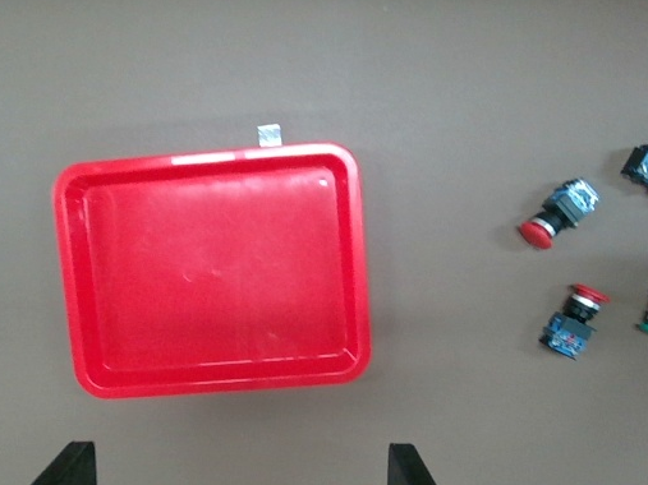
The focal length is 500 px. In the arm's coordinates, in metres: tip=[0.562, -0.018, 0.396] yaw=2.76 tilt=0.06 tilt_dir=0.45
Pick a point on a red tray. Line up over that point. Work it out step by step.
Red tray: pixel (215, 273)
Where the gripper would land: (280, 274)
Gap right in the picture ≈ -0.074 m
Gap up in the picture ≈ 0.003 m
Picture right, in the arm's axes = (cos(yaw), sin(yaw)) = (cos(2.76), sin(2.76)) = (-0.928, 0.372)
Picture up, in the arm's axes = (-sin(yaw), cos(yaw)) = (-0.372, -0.928)
Move = gap right × picture right + gap up × picture up = -0.074 × (-0.928, 0.372) + 0.003 × (-0.372, -0.928) = (0.068, -0.030) m
New position = tip + move = (0.562, -0.018) + (0.068, -0.030) = (0.630, -0.048) m
Distance to move = √(0.068² + (-0.030)²) = 0.074 m
Lined up before the move (within 0.02 m)? 0.074 ≥ 0.02, so no
